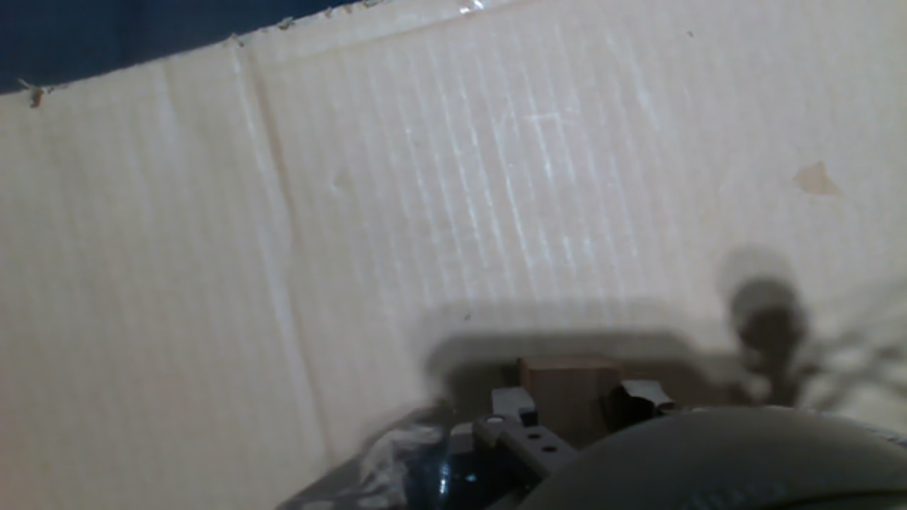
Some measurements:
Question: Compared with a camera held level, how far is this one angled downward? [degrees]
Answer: 88

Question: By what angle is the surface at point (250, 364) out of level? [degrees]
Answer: 0

